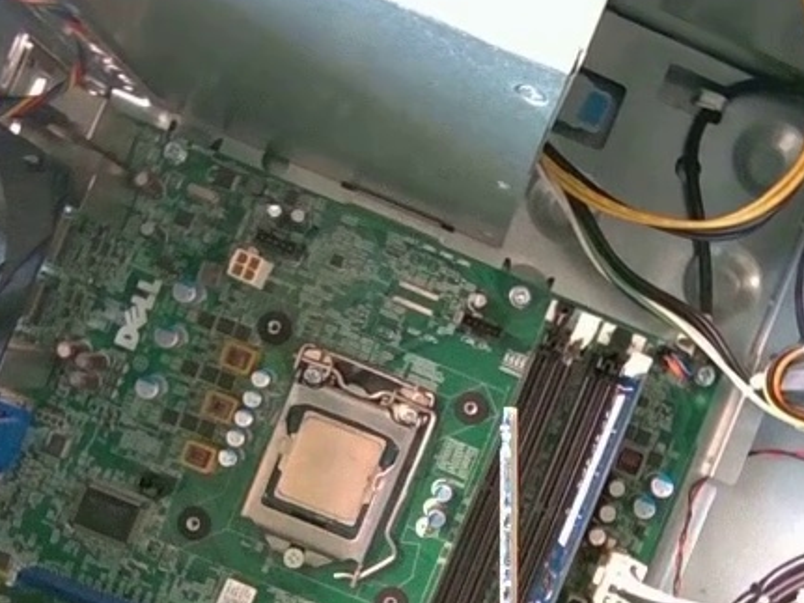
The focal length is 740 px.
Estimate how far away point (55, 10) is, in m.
0.20
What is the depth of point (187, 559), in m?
0.26
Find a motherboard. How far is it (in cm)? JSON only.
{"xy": [213, 547], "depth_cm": 26.1}
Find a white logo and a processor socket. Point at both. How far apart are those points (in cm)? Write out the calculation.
White logo: pixel (146, 288), depth ≈ 26.0 cm
Processor socket: pixel (342, 456), depth ≈ 25.8 cm
Offset in the image plane ≈ 9.1 cm
Depth offset = 26.0 - 25.8 = 0.2 cm
Straight-line distance = √(offset in the image plane² + depth offset²) = √(9.1² + 0.2²) = 9.1 cm
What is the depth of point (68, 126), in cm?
22.4
